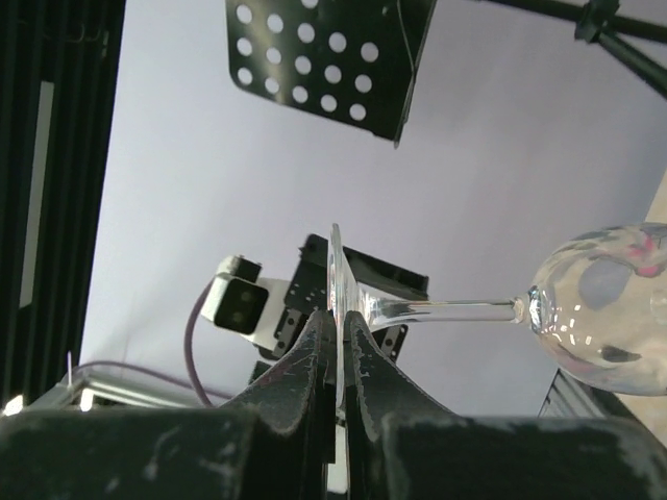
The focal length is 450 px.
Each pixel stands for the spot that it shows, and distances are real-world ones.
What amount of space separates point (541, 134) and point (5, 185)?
224.9 centimetres

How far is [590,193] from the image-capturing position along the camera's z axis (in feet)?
2.500

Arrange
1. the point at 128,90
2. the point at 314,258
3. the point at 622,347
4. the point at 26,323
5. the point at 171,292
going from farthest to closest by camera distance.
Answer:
the point at 26,323
the point at 171,292
the point at 128,90
the point at 314,258
the point at 622,347

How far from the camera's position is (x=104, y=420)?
3.4 cm

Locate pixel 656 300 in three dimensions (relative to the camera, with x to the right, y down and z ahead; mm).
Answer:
(114, 18, 152)

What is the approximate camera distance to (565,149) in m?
0.748

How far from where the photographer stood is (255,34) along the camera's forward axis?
59.8cm

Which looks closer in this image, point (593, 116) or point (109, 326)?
point (593, 116)

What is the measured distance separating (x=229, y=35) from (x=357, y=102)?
19.5 cm

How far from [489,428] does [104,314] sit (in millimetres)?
995

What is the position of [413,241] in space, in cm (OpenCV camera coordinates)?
(14.5, -1.6, 81.1)

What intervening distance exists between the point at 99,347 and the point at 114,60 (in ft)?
7.082

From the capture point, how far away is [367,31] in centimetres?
54.4

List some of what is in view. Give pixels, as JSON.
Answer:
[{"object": "wine glass", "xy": [640, 314]}]

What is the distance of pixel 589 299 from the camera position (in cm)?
16.0

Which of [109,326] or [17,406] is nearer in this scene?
[109,326]

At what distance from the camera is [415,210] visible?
79.7cm

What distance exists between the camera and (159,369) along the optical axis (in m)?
0.922
